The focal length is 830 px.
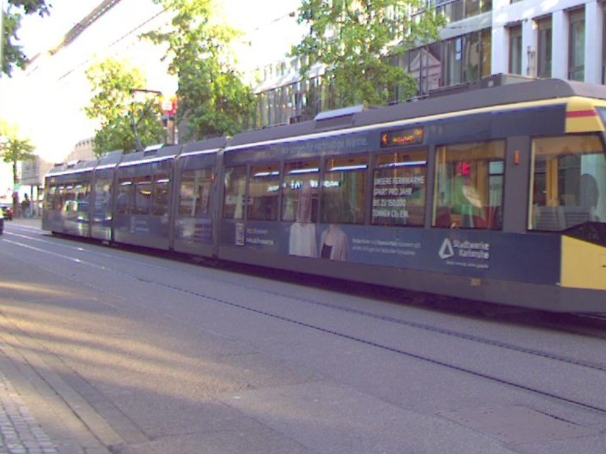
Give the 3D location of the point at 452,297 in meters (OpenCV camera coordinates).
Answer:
(2.35, 1.06, 13.05)

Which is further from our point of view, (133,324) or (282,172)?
(282,172)

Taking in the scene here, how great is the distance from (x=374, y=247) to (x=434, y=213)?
1.78 m

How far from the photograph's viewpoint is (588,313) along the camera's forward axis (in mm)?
12335

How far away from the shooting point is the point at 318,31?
88.6 ft

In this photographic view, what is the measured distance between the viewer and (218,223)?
20.7 meters

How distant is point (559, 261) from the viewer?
1063 cm

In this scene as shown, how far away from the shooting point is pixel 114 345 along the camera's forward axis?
29.3 feet

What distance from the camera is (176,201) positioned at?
2348cm

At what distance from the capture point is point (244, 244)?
1907 centimetres

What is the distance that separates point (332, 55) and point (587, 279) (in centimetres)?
1881

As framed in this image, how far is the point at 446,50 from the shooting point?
3052 centimetres

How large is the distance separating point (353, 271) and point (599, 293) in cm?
534

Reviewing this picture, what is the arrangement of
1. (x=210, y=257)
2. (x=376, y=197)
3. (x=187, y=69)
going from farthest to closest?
1. (x=187, y=69)
2. (x=210, y=257)
3. (x=376, y=197)

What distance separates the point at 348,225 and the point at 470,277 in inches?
140

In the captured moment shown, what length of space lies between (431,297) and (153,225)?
13.3 meters

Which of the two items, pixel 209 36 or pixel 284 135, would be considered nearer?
pixel 284 135

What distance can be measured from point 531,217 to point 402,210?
2.88 metres

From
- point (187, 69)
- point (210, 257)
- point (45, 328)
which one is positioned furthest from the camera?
point (187, 69)

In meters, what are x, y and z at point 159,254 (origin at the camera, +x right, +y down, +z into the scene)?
(-4.12, 0.76, 23.73)

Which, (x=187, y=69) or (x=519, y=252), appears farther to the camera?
(x=187, y=69)

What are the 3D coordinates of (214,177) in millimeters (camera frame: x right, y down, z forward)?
(-2238, -1191, 20847)

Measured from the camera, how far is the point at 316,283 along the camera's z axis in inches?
628
